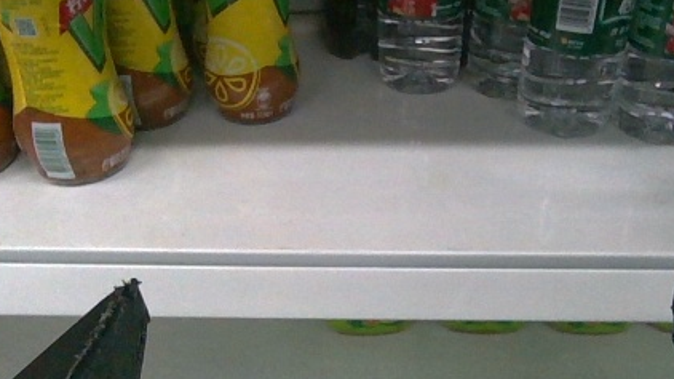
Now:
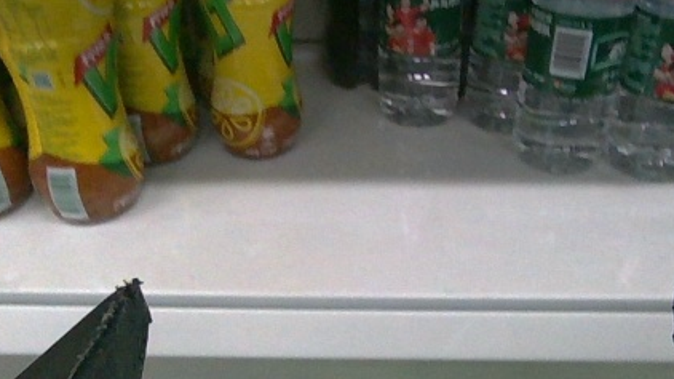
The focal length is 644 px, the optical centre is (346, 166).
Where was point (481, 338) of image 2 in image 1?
[487, 297]
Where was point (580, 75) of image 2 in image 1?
[588, 30]
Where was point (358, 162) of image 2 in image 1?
[357, 126]
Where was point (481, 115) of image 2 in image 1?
[484, 81]
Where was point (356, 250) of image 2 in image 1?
[356, 209]
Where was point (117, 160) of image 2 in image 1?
[105, 116]
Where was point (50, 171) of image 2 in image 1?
[35, 127]
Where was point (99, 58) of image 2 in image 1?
[86, 5]
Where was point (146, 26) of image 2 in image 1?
out of view
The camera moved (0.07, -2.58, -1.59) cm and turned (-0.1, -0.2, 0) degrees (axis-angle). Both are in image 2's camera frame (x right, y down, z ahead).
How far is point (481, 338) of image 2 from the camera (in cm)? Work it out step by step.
In image 1: (487, 297)
Lens distortion: small
With the camera's turn undone = (487, 297) rotated by (0.1, 0.2, 0) degrees = (489, 296)
Parallax in y = 296 - 338 = -42 px
Pixels from centre = 296 - 166 = 130 px
Depth = (focal length * move down - pixels from centre * move ahead) / parallax = (644 * (-2.58) - 130 * (-1.59)) / (-42) = (-1661.52 - (-206.7)) / (-42) = -1454.82 / (-42) = 34.6 cm
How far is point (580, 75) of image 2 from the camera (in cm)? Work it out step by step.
In image 1: (588, 30)
Lens distortion: small
With the camera's turn undone = (588, 30) rotated by (0.1, 0.2, 0) degrees = (591, 29)
Parallax in y = 29 - 75 = -46 px
Pixels from centre = 29 - 166 = -137 px
Depth = (focal length * move down - pixels from centre * move ahead) / parallax = (644 * (-2.58) - (-137) * (-1.59)) / (-46) = (-1661.52 - 217.83) / (-46) = -1879.35 / (-46) = 40.9 cm
